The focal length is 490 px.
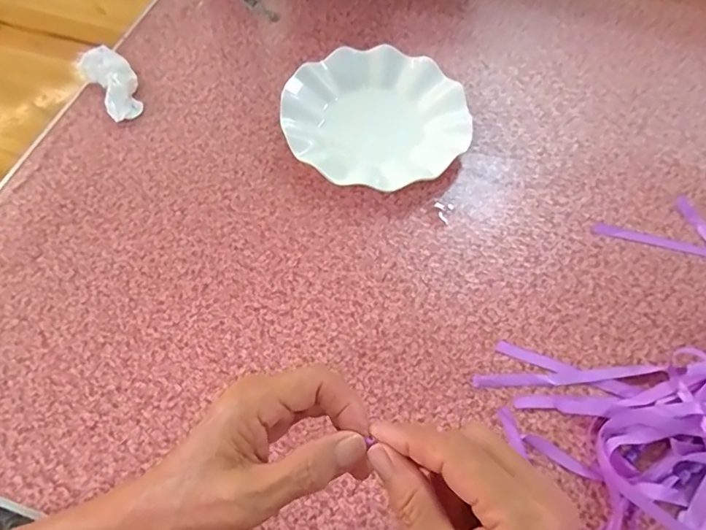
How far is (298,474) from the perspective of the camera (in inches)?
9.22

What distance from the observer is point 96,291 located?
410 mm

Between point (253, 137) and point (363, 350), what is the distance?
24.7cm

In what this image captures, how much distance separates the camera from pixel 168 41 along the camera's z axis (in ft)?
1.806

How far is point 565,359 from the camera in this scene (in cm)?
39.4

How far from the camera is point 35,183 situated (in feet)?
1.487

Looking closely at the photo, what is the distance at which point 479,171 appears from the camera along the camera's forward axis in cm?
48.0

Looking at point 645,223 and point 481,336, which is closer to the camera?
point 481,336

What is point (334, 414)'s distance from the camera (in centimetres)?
25.6

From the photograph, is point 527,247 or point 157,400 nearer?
point 157,400

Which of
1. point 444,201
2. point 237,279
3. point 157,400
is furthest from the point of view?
point 444,201

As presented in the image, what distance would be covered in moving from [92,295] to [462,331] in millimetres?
310

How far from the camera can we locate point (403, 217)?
1.492ft

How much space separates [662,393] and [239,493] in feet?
1.054

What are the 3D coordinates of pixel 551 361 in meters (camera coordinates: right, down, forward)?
(0.159, 0.078, 0.393)

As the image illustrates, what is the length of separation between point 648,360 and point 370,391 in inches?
8.97

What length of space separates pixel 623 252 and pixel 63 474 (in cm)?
48.7

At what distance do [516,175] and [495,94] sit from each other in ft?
0.364

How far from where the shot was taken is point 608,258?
441mm

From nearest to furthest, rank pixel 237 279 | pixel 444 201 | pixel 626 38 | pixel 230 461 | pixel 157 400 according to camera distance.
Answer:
pixel 230 461 → pixel 157 400 → pixel 237 279 → pixel 444 201 → pixel 626 38

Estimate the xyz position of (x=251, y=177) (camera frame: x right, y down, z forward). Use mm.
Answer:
(-97, -84, 470)

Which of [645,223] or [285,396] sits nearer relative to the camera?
[285,396]

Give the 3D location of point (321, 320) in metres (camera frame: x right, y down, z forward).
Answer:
(-0.026, 0.046, 0.404)
